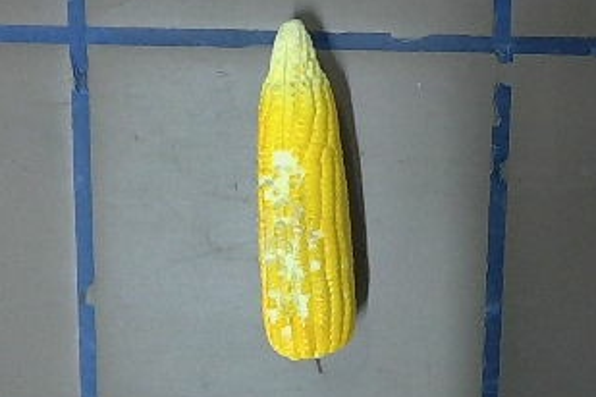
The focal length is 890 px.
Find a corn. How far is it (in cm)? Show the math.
Position in the image: (301, 166)
Edge pixels: (290, 22), (312, 356)
Size in pixels = sqrt((312 - 290)**2 + (356 - 22)**2) = 335 px
True size ~ 18.1 cm
Distance from the camera = focal length * true size / size in pixels = 890 * 18.1 / 335 = 48.1 cm
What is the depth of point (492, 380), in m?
0.533
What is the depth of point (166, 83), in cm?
50.6
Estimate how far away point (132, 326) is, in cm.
53.0
